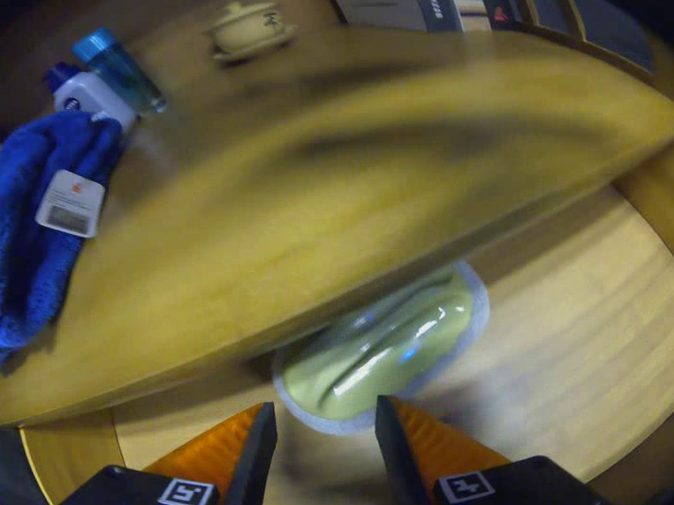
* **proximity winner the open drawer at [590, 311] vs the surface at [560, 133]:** the surface at [560, 133]
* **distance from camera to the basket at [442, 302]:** not found
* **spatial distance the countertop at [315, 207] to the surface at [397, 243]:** 3cm
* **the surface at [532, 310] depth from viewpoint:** 16cm
